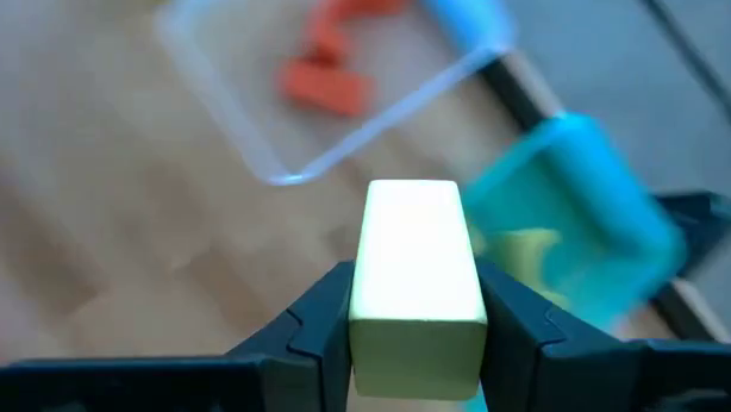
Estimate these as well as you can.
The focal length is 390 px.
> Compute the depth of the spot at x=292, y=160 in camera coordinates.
It's 29.8 centimetres away.
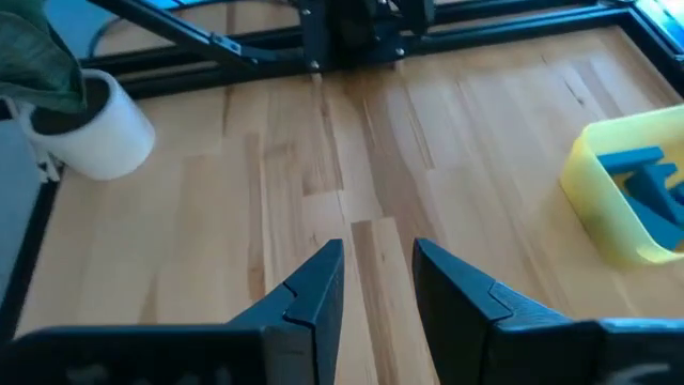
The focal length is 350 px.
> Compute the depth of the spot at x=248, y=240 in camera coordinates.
It's 34.4 centimetres away.
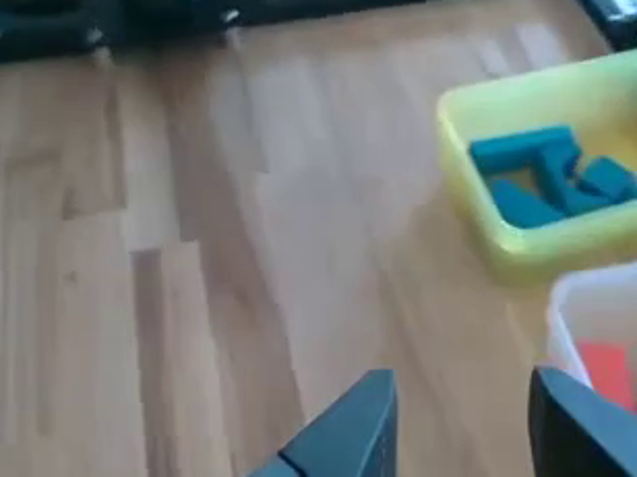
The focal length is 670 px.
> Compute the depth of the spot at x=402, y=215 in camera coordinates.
It's 46.5 centimetres away.
